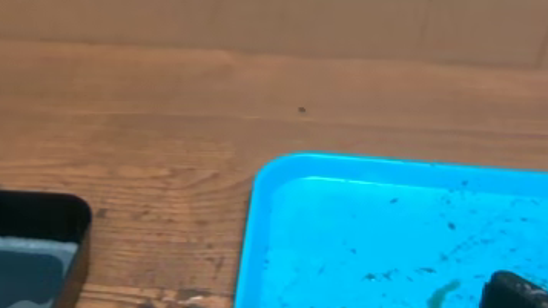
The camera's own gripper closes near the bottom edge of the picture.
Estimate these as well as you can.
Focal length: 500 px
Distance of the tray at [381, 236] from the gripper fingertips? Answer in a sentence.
Right now, the tray at [381, 236] is 0.265 metres from the gripper tips.
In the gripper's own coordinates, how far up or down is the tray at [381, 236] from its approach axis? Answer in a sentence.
In the gripper's frame, the vertical correction needed to align with the tray at [381, 236] is 0.148 metres down.
